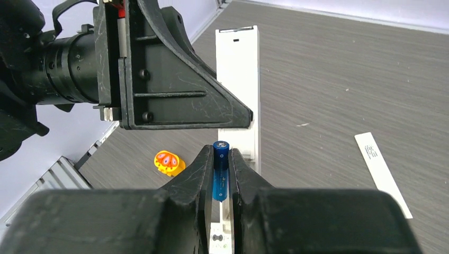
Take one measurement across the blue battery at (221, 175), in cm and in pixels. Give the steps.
Actual span ≈ 4.0 cm
Edge pixels: (221, 141), (221, 201)
Apparent span = 201 - 141 = 60 px
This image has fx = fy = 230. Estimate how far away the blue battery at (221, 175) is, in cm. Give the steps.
Distance from the camera = focal length · actual span / apparent span = 230 · 4.0 / 60 = 15.3 cm
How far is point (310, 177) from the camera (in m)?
0.416
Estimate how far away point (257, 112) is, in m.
0.160
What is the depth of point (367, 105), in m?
0.454
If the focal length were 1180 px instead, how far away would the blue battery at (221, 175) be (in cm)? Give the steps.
Distance from the camera = focal length · actual span / apparent span = 1180 · 4.0 / 60 = 78.7 cm
